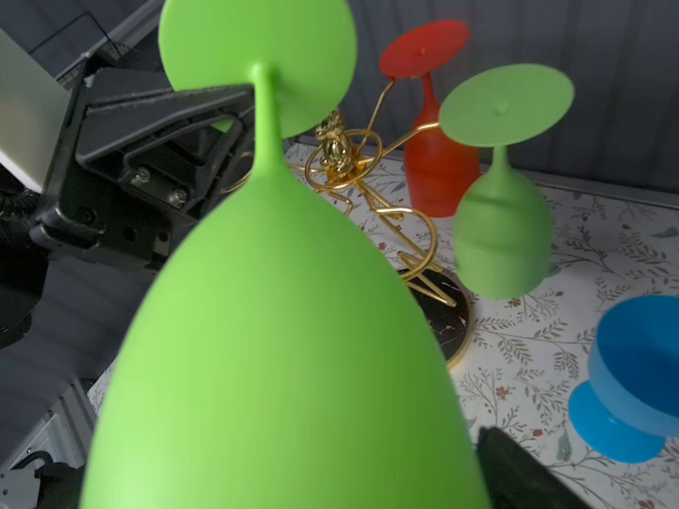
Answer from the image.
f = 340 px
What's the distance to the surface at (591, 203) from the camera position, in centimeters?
About 50.6 centimeters
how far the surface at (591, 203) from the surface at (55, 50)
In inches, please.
About 33.3 inches
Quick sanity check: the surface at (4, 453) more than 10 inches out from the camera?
Yep
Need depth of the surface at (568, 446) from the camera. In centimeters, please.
About 36.7 centimeters
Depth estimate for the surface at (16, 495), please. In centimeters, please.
About 35.9 centimeters
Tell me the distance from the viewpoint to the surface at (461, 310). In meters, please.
About 0.462 meters
